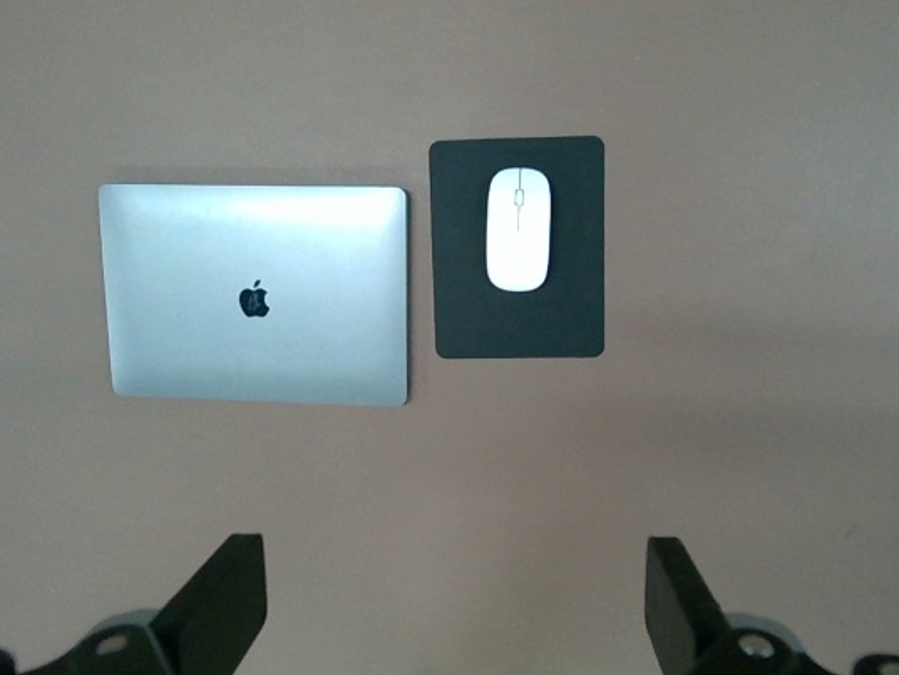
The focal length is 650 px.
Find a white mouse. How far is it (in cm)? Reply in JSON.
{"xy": [518, 196], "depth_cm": 59.8}
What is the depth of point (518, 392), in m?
0.641
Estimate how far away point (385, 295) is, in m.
0.625
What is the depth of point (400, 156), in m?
0.613
